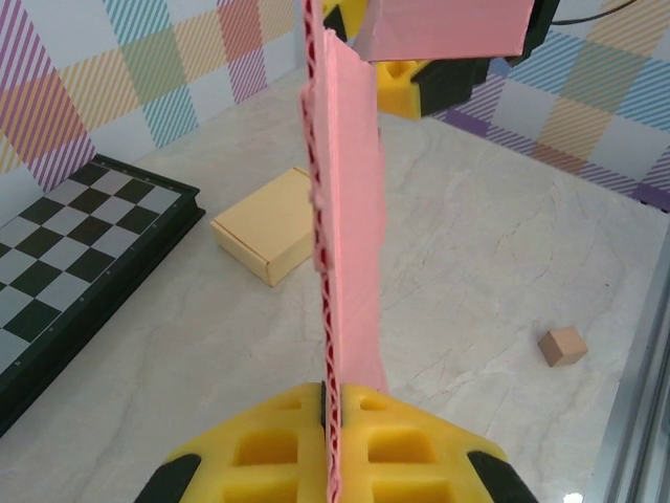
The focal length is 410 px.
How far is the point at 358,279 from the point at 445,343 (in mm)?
378

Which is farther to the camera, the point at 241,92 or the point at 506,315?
the point at 241,92

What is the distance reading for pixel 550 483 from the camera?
0.367 m

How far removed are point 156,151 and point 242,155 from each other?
0.140 m

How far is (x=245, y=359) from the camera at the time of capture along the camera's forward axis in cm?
43.7

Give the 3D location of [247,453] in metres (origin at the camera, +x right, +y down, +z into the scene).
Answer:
(-0.014, 0.034, 0.070)

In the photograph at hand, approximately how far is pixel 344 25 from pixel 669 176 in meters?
0.660

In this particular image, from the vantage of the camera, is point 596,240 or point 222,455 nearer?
point 222,455

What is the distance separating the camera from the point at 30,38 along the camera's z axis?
460 mm

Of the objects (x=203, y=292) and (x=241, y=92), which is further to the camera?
(x=241, y=92)

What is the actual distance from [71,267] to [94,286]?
4.3 centimetres

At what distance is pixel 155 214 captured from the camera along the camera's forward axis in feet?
1.694

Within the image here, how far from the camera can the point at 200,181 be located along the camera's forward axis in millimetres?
618

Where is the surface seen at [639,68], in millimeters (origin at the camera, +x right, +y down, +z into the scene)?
(441, -262, 579)

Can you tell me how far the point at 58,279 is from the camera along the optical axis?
0.449 meters

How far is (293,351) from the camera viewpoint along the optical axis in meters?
0.445

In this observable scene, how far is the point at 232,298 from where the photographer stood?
19.20 inches

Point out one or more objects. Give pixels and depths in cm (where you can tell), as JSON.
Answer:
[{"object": "yellow box", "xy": [267, 224], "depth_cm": 50.6}, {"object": "pink sheet", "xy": [347, 210]}]
